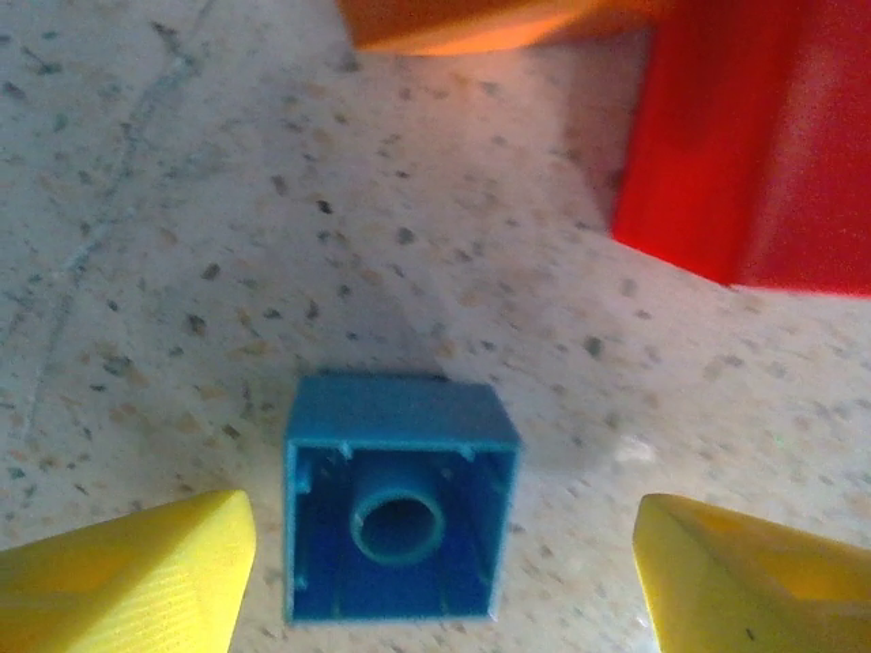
Horizontal and vertical move so the jaws point at the red block seen at (749, 184)? Use cm. Answer: Right 3.3 cm, up 6.1 cm.
